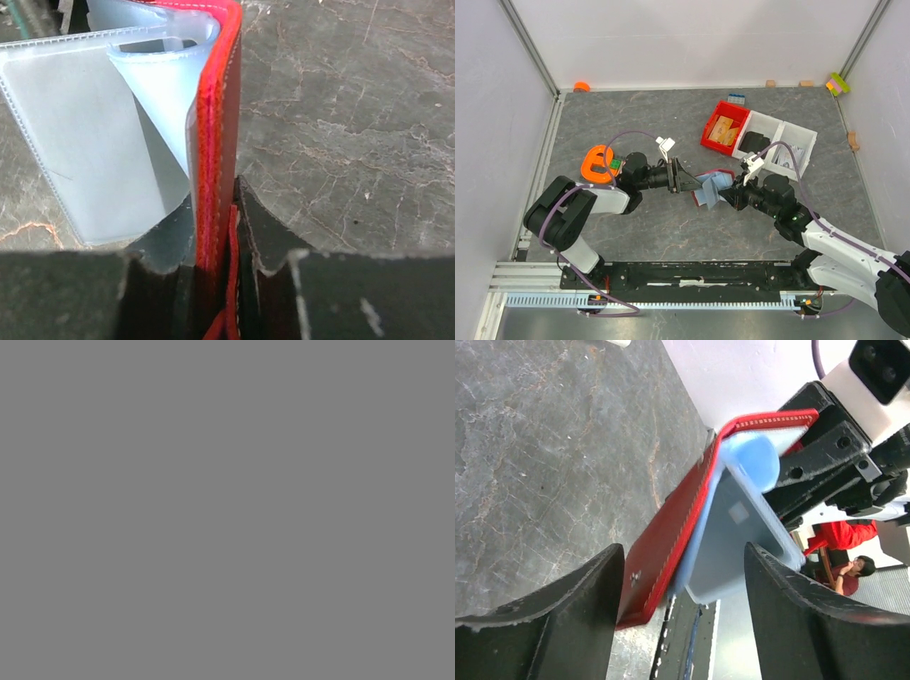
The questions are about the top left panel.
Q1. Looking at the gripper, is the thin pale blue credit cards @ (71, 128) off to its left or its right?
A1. left

